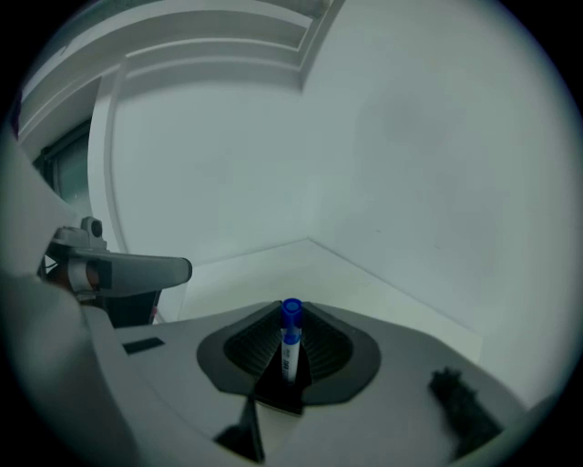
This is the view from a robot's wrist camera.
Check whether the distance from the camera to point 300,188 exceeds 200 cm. Nope.
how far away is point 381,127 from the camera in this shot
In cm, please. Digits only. 29.4
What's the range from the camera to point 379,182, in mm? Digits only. 354
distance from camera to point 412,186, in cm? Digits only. 27.2
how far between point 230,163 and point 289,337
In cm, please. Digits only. 63.2
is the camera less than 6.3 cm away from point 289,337 Nope.
